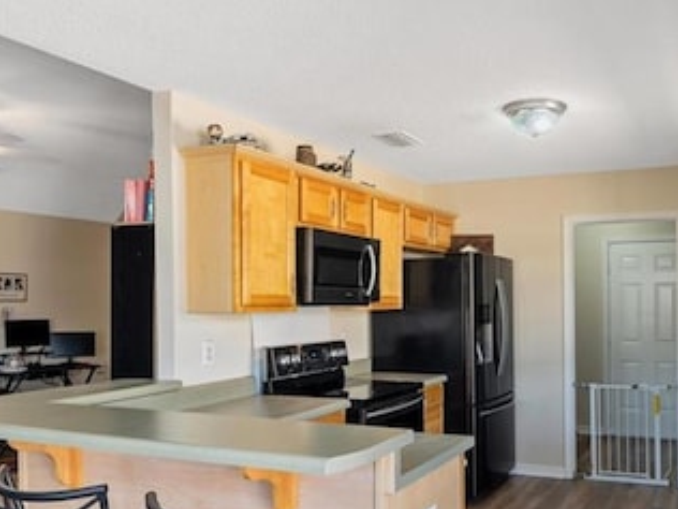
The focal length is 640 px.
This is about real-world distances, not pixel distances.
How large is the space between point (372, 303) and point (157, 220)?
1502mm

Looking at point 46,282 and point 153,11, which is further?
point 46,282

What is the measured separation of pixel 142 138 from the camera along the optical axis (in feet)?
19.1

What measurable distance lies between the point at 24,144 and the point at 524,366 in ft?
15.1

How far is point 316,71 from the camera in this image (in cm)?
297

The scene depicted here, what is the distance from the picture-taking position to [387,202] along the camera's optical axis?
14.5 feet

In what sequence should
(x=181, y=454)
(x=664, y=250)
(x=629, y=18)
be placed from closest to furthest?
(x=181, y=454)
(x=629, y=18)
(x=664, y=250)

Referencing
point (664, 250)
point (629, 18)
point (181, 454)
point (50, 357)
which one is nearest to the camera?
point (181, 454)

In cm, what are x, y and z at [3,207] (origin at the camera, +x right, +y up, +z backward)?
(-343, 46, -772)

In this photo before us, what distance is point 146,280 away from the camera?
11.6ft

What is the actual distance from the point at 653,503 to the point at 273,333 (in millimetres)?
2819

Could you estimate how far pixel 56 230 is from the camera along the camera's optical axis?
8.26m

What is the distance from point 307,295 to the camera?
3.61 metres

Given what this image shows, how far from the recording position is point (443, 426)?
4.46 meters

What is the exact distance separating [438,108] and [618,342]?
3907mm

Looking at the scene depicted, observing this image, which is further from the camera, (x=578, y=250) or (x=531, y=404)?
(x=578, y=250)

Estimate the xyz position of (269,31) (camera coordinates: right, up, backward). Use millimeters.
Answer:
(-234, 835, -2586)

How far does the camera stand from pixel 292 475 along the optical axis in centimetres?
183

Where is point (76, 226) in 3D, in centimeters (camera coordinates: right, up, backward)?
(-300, 29, -847)

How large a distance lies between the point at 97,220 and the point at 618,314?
6.30 metres

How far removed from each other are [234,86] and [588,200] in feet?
9.69

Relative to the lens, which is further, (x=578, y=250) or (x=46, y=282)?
(x=46, y=282)

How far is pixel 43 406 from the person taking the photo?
2594 millimetres
